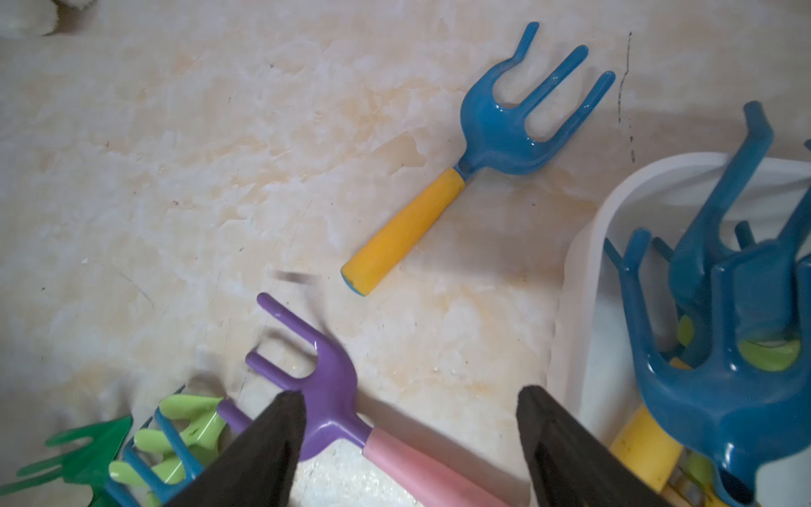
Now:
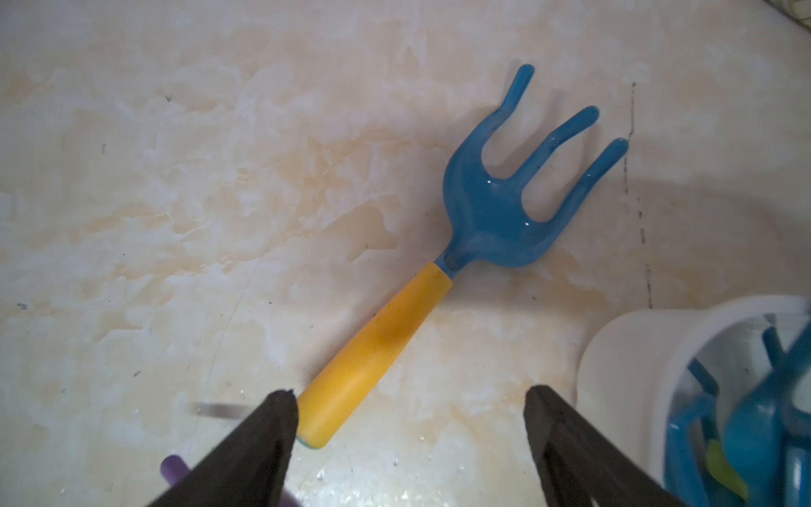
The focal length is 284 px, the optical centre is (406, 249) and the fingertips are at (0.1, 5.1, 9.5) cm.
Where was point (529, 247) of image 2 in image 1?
[529, 160]
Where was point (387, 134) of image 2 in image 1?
[422, 83]
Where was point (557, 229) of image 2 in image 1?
[554, 148]
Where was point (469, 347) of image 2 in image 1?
[478, 240]
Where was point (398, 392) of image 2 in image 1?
[420, 271]
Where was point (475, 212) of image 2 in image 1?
[485, 132]
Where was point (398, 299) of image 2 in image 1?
[422, 195]
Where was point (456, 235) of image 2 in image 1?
[470, 148]
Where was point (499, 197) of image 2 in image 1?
[505, 121]
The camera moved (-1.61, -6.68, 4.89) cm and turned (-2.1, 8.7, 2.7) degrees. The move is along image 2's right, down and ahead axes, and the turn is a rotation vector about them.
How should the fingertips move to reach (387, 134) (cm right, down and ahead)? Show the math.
Same point in image 1: (422, 83)
Lens distortion: small, but non-square pixels can throw off triangulation
Estimated depth ≈ 17.3 cm
Right of the camera ≈ -1.2 cm
Down from the camera ≈ -6.5 cm
From the fingertips = (right, down, depth) - fingertips = (-1.2, -6.5, 17.3) - (0.1, 5.1, 9.5) = (-1.3, -11.6, 7.8) cm
Between the fingers? no
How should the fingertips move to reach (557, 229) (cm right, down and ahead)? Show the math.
Same point in image 1: (554, 148)
Lens distortion: small, but non-square pixels can throw off triangulation
Estimated depth ≈ 16.2 cm
Right of the camera = (x - centre x) × depth / focal length = (557 - 406) × 16.2 / 284 = 8.6 cm
Down from the camera = (y - centre y) × depth / focal length = (229 - 249) × 16.2 / 284 = -1.1 cm
From the fingertips = (right, down, depth) - fingertips = (8.6, -1.1, 16.2) - (0.1, 5.1, 9.5) = (8.5, -6.2, 6.7) cm
Between the fingers? no
